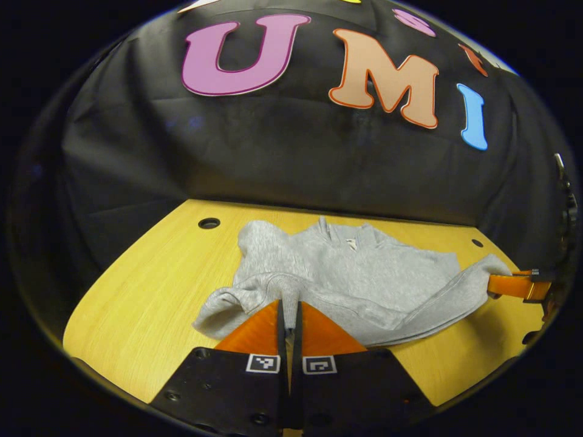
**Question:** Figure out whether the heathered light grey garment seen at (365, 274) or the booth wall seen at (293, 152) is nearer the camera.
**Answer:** The heathered light grey garment is nearer the lens.

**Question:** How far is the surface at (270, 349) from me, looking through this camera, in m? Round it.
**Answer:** Estimated at 0.08m.

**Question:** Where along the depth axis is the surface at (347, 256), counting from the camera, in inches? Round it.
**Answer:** Estimated at 13in.

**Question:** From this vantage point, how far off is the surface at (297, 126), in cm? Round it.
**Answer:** Around 39cm.

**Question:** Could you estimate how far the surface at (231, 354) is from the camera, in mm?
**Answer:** About 64mm from the camera.

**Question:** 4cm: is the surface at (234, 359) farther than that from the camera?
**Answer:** yep

